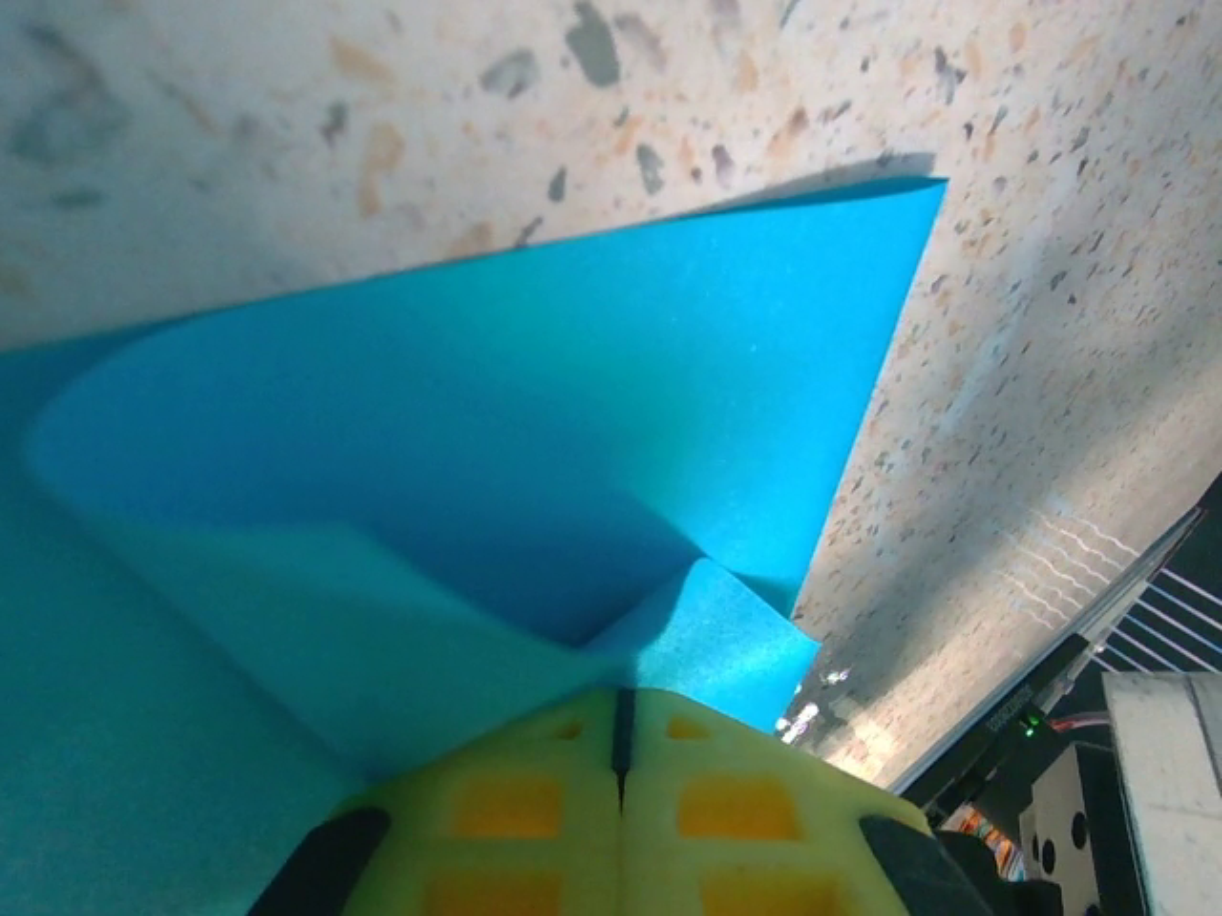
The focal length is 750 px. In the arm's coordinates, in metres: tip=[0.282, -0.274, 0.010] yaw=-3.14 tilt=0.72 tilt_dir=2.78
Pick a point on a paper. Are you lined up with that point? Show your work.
Paper: pixel (447, 497)
Going straight down, the gripper lands at: (609, 717)
Error right in the picture ≈ -0.015 m
Error up in the picture ≈ 0.048 m
Picture right, in the arm's axes = (cos(yaw), sin(yaw)) = (cos(-3.14), sin(-3.14)) = (-1.000, -0.002)
Picture up, in the arm's axes = (-sin(yaw), cos(yaw)) = (0.002, -1.000)
Move = error right × picture right + error up × picture up = -0.015 × (-1.000, -0.002) + 0.048 × (0.002, -1.000) = (0.015, -0.048) m
Target = tip + move = (0.282, -0.274) + (0.015, -0.048) = (0.297, -0.322) m
Distance to move = √(0.015² + (-0.048)²) = 0.050 m
Lined up (within 0.02 m)? 0.050 ≥ 0.02, so no
